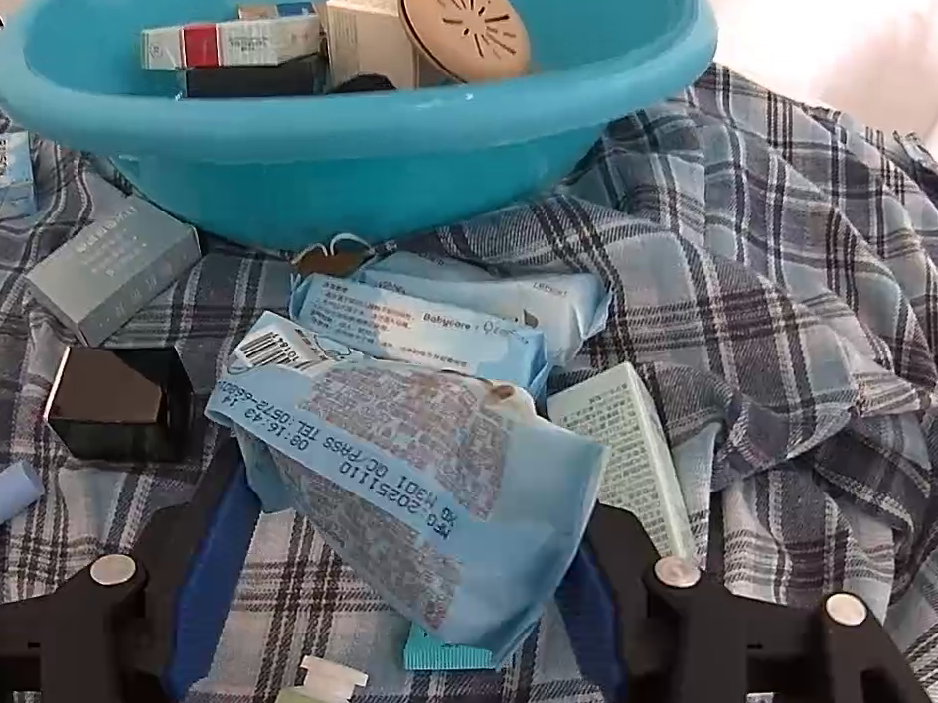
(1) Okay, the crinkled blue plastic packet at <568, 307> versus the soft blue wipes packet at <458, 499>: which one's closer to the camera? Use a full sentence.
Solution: Comparing how far the crinkled blue plastic packet at <568, 307> and the soft blue wipes packet at <458, 499> are from the camera, the nearer is the soft blue wipes packet.
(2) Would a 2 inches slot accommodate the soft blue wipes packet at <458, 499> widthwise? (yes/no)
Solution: Yes
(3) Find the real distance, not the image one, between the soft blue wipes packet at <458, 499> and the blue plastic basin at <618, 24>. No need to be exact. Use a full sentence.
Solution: The distance separating the soft blue wipes packet at <458, 499> and the blue plastic basin at <618, 24> is roughly 11 inches.
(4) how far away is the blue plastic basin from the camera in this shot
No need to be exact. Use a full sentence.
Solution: The range from the camera to the blue plastic basin is 11 inches.
